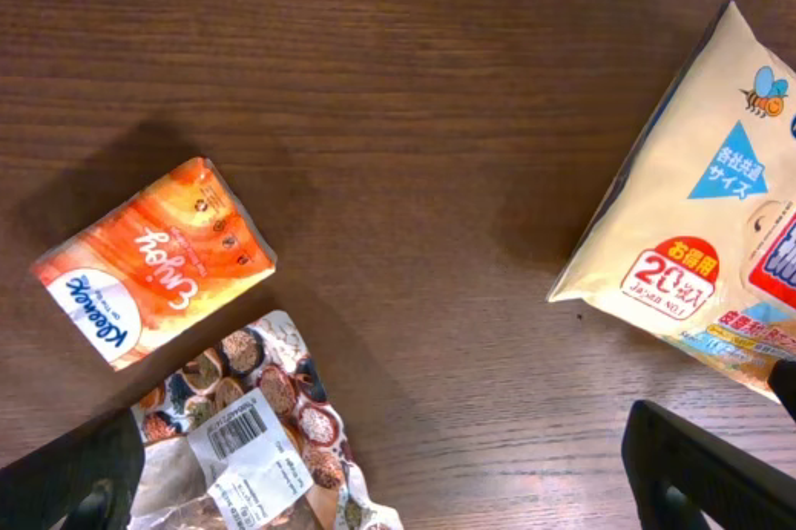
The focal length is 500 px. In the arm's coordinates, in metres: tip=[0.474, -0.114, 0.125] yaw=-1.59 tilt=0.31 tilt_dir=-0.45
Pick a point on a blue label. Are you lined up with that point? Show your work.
Blue label: at (733, 178)
Going straight down, the gripper lands at: (344, 280)
Error right in the image ≈ 0.160 m
Error up in the image ≈ 0.048 m
Image right, in the arm's axes = (cos(yaw), sin(yaw)) = (cos(-1.59), sin(-1.59)) = (-0.019, -1.000)
Image up, in the arm's axes = (-sin(yaw), cos(yaw)) = (1.000, -0.019)
Move = error right × image right + error up × image up = 0.160 × (-0.019, -1.000) + 0.048 × (1.000, -0.019) = (0.045, -0.161) m
New position = tip + move = (0.474, -0.114) + (0.045, -0.161) = (0.519, -0.275) m
Length of the move = √(0.045² + (-0.161)²) = 0.167 m
Lined up (within 0.02 m)? 0.167 ≥ 0.02, so no
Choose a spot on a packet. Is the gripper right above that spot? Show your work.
Packet: at (724, 256)
Going straight down, the gripper lands at: (344, 280)
Error right in the image ≈ 0.162 m
Error up in the image ≈ 0.015 m
Image right, in the arm's axes = (cos(yaw), sin(yaw)) = (cos(-1.59), sin(-1.59)) = (-0.019, -1.000)
Image up, in the arm's axes = (-sin(yaw), cos(yaw)) = (1.000, -0.019)
Move = error right × image right + error up × image up = 0.162 × (-0.019, -1.000) + 0.015 × (1.000, -0.019) = (0.012, -0.162) m
New position = tip + move = (0.474, -0.114) + (0.012, -0.162) = (0.486, -0.276) m
Length of the move = √(0.012² + (-0.162)²) = 0.162 m
Lined up (within 0.02 m)? 0.162 ≥ 0.02, so no
